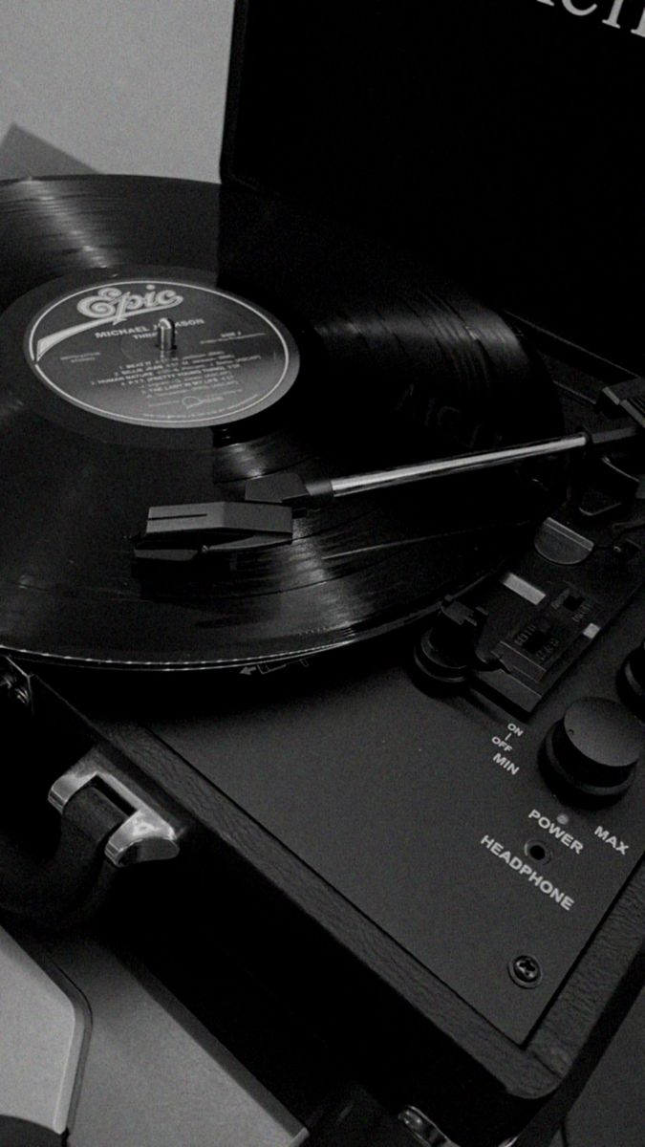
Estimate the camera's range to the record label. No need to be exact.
Looks like 57 centimetres.
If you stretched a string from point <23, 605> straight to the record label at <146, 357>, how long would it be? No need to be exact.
Roughly 15 centimetres.
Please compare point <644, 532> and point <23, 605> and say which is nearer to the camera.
I'd say point <23, 605>.
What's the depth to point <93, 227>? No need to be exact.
Around 60 centimetres.
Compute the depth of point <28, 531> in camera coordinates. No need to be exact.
Roughly 48 centimetres.
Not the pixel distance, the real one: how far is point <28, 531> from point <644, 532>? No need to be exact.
About 21 centimetres apart.
